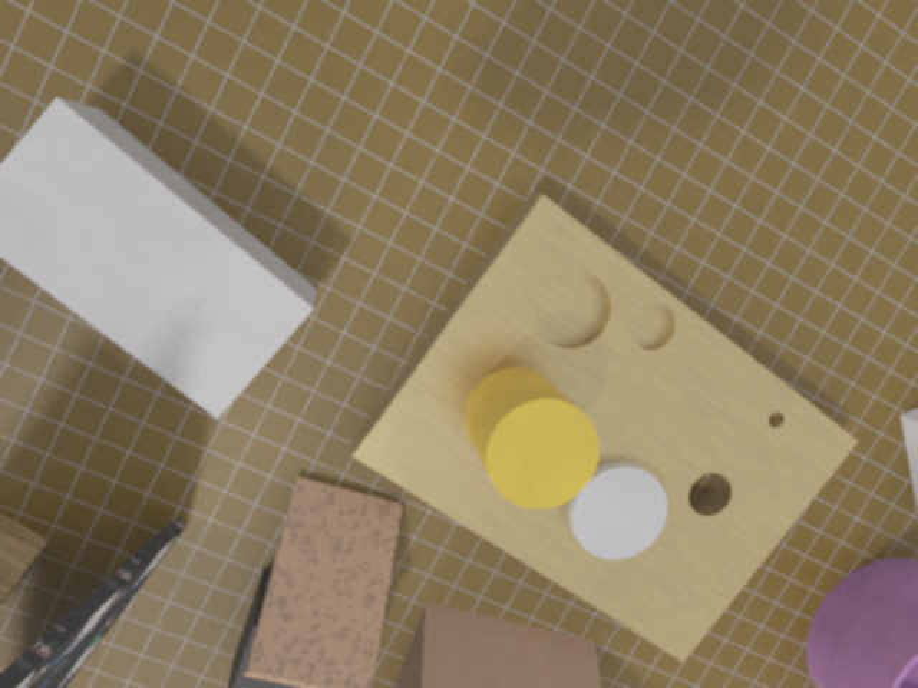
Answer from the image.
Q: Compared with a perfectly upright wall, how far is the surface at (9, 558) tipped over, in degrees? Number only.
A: 0
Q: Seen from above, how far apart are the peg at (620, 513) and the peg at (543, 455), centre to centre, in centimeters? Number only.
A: 6.9
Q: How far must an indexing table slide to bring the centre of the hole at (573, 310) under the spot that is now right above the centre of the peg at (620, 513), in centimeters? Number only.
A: 9.8
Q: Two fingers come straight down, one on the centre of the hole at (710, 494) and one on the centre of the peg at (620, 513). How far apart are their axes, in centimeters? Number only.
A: 4.8
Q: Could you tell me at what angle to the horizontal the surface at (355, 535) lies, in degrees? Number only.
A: 47
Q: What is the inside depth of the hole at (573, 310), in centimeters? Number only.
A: 0.7
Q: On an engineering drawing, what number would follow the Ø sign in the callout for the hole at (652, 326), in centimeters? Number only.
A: 2.2
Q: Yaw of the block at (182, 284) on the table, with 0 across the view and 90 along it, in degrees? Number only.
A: 42
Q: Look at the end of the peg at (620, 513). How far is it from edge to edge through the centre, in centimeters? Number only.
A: 4.6
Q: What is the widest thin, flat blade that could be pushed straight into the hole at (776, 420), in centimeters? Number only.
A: 0.8
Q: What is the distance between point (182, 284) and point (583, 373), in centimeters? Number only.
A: 17.3
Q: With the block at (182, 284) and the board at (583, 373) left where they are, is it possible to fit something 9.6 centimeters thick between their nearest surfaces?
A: no
